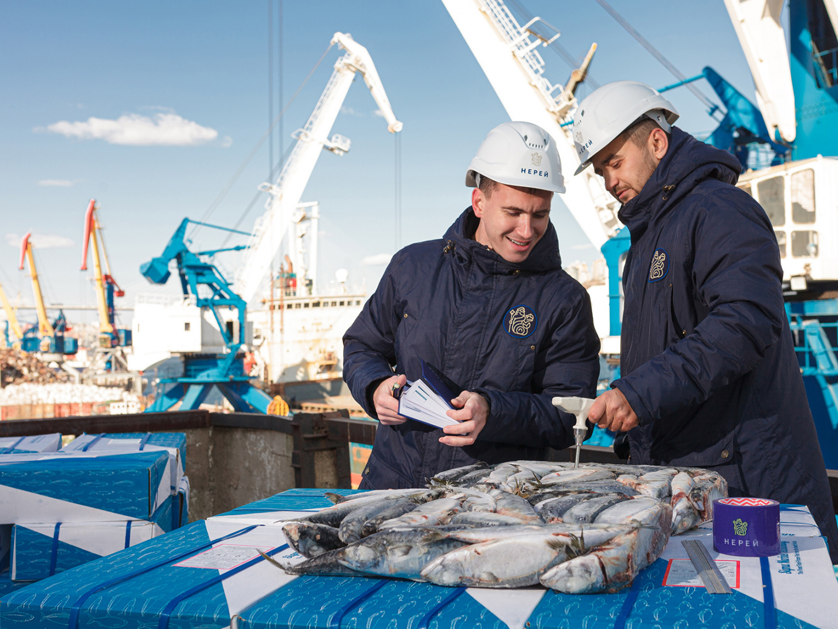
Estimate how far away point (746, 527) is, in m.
1.265
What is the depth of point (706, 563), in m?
1.179
